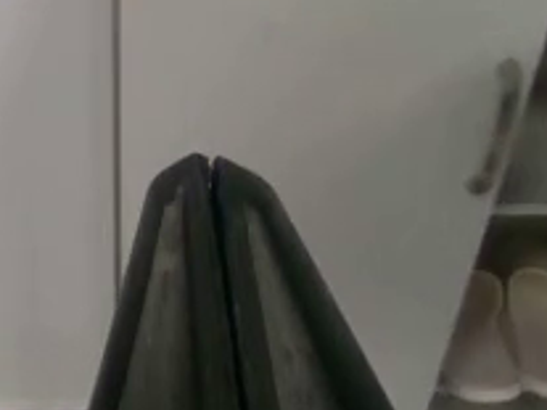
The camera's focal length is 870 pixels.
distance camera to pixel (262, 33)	46.5 centimetres
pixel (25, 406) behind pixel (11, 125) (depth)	21.8 centimetres
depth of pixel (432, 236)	56.9 centimetres
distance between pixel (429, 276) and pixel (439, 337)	5.8 centimetres
